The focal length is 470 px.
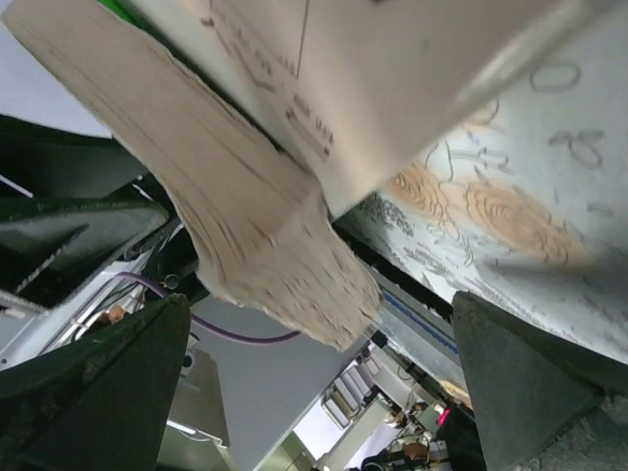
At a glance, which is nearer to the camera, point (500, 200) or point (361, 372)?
point (500, 200)

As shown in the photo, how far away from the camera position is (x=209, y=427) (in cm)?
87.0

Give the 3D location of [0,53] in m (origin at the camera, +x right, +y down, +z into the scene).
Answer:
(-0.430, -0.250, 0.643)

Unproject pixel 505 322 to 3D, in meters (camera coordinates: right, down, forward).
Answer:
(0.046, 0.021, 0.109)

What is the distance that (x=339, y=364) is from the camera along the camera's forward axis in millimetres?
2411

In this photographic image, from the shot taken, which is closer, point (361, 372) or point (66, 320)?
point (66, 320)

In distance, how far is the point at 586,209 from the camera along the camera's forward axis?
0.078m

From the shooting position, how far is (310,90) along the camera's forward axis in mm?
72

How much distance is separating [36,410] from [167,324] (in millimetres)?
58

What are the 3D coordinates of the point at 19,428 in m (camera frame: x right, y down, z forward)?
(-0.042, 0.028, 0.067)

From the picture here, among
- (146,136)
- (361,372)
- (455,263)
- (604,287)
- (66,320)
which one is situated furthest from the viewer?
(361,372)

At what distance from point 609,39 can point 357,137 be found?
0.034 m

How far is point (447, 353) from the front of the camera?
360 millimetres

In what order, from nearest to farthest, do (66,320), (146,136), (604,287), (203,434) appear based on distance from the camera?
1. (604,287)
2. (146,136)
3. (66,320)
4. (203,434)

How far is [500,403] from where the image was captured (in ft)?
0.352

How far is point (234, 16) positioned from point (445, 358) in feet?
1.212

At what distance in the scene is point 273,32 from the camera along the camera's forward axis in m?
0.066

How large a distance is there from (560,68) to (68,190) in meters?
0.263

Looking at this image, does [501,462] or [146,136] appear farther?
[146,136]

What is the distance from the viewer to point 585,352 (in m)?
0.091

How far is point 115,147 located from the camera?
24.7 centimetres

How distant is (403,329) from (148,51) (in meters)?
0.378

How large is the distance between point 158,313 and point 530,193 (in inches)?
3.66
